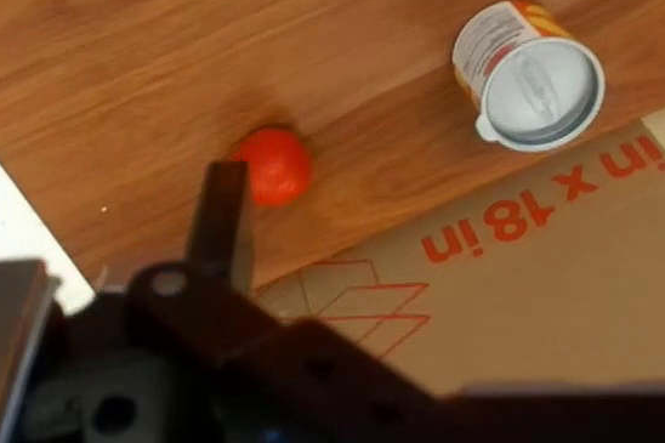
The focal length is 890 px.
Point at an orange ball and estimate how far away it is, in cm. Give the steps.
Location: (274, 155)
Edge pixels: (260, 128), (290, 201)
Size in pixels = sqrt((290 - 260)^2 + (201 - 128)^2) = 79 px
Real size ≈ 4.3 cm
Depth = focal length * real size / size in pixels = 890 * 4.3 / 79 = 48.4 cm
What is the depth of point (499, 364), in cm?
48.6
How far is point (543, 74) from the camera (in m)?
0.458
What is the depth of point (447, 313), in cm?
51.8
